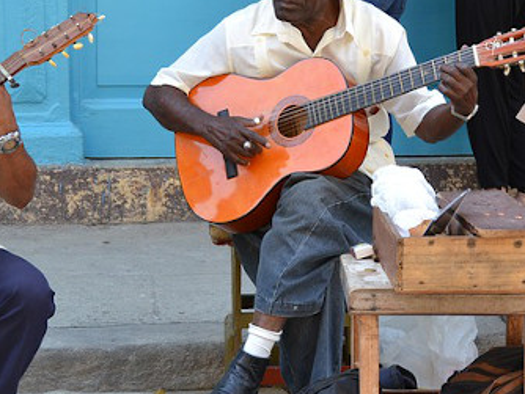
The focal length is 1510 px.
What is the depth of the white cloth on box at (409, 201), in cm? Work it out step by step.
Endpoints: (378, 168), (430, 222)
True size ~ 18.3 cm
Size in pixels = sqrt((430 - 378)**2 + (222 - 168)**2) = 75 px
Distance from the camera = focal length * true size / size in pixels = 1510 * 18.3 / 75 = 368.4 cm
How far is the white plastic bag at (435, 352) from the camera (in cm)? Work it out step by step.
Endpoints: (379, 352), (478, 352)
True size ~ 30.7 cm
Size in pixels = 478 - 379 = 99 px
Distance from the camera = focal length * true size / size in pixels = 1510 * 30.7 / 99 = 468.3 cm
